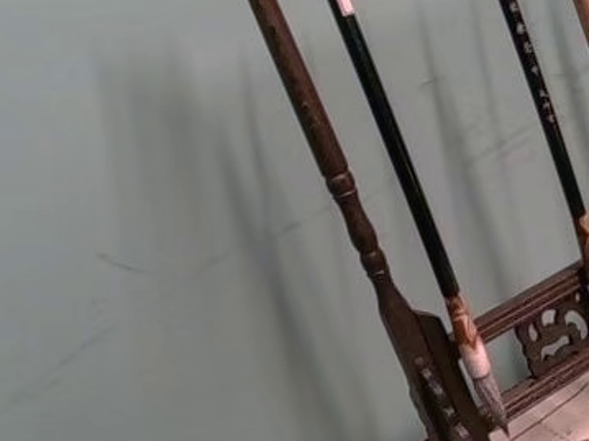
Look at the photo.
Question: distance from camera to pixel (207, 289) in cm? No need to be exact. Leave out the unit.
Answer: 34

Question: Pick the farther one: pixel (581, 395) or pixel (415, 268).
Answer: pixel (415, 268)

Question: is the camera less than 20 centimetres away from pixel (43, 169)
Write 1 for yes and 0 for no.
Answer: 0

Question: How far would I have to move to get from pixel (571, 100) to pixel (43, 169) in a straight line in cm? No need to be exact. Leave out the unit.
Answer: 29

Question: How far off is pixel (571, 100) from whoever took this picture in cm? No need to be exact. Leave out the unit.
Answer: 36

